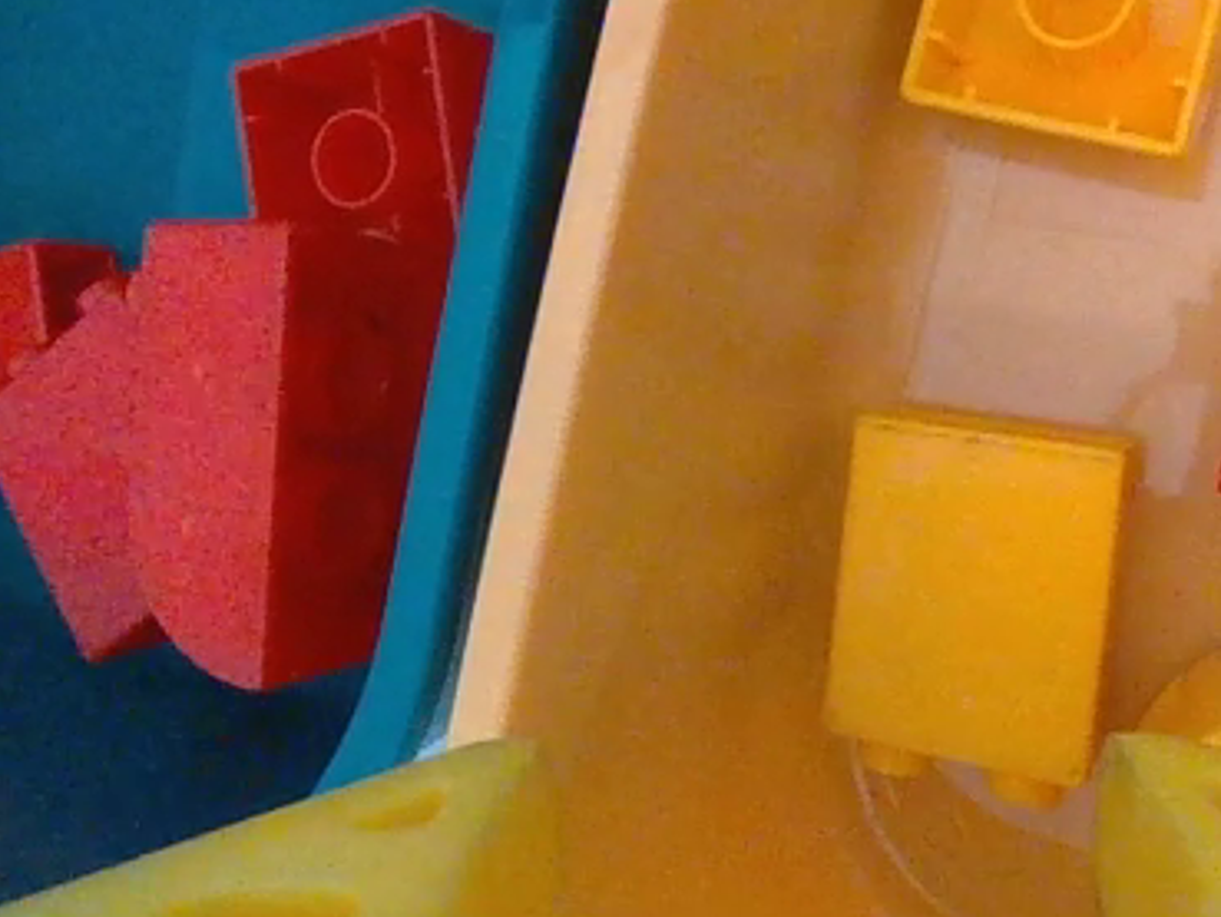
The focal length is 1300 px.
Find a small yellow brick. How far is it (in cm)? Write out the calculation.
Location: (984, 594)
Edges: (948, 759), (999, 419)
Apparent size = √((999 − 948)² + (759 − 419)²) = 344 px
Physical size ≈ 3.9 cm
Distance = focal length × physical size ÷ apparent size = 1300 × 3.9 ÷ 344 = 14.7 cm
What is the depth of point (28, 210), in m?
0.210
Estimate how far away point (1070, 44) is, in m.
0.138
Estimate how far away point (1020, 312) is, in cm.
16.5
